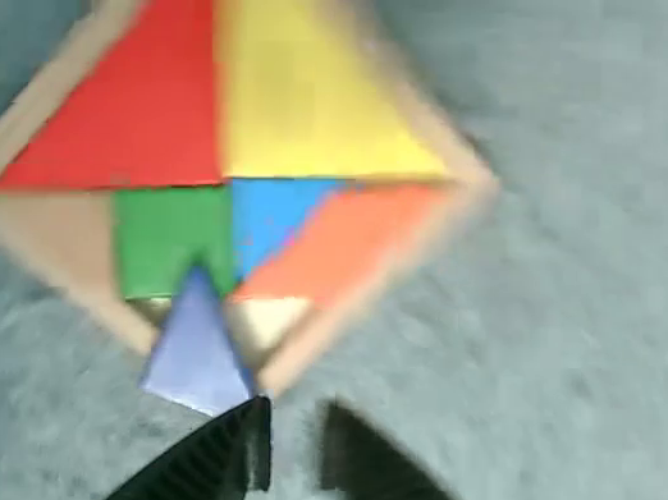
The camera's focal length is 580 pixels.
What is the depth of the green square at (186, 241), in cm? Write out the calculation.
Real size: about 3.5 cm
Endpoints: (117, 245), (230, 239)
Size in pixels = sqrt((230 - 117)^2 + (245 - 239)^2) = 113 px
Distance = focal length * real size / size in pixels = 580 * 3.5 / 113 = 18.0 cm
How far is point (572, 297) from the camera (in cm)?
21.2
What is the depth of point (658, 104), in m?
0.191
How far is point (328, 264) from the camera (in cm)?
18.8
